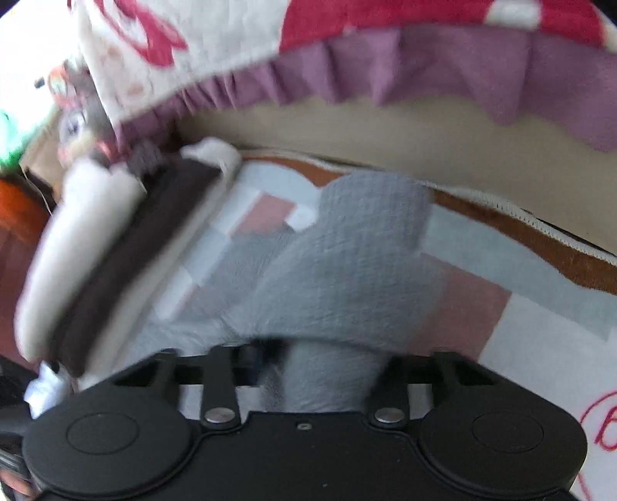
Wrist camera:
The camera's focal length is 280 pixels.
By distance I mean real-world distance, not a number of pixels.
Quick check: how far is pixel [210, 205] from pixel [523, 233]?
30.5 centimeters
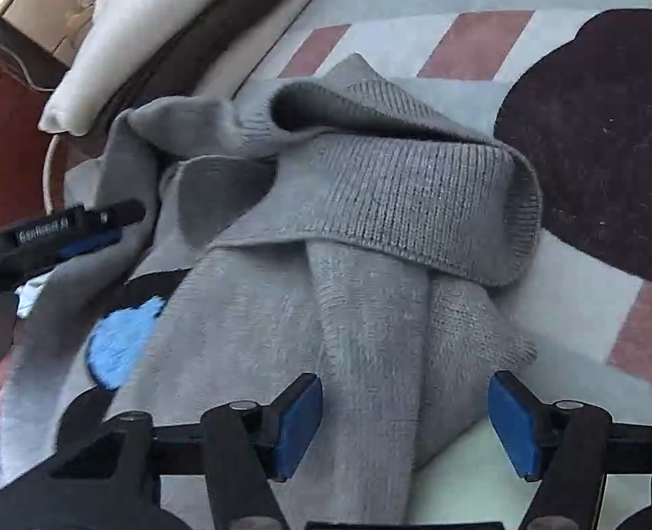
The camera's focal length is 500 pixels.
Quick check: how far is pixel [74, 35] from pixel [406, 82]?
72.0 centimeters
